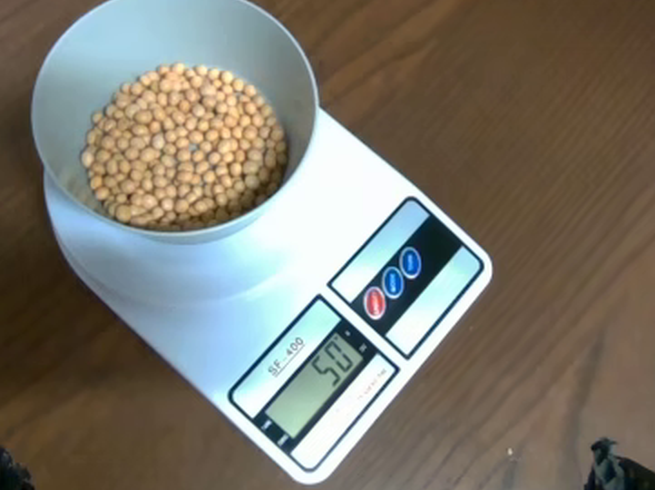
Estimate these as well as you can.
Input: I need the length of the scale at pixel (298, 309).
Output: About 22.4 centimetres
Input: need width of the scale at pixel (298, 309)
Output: About 15.3 centimetres
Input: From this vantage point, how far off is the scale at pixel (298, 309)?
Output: About 29.1 centimetres
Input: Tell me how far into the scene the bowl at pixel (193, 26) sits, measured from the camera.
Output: About 28.1 centimetres
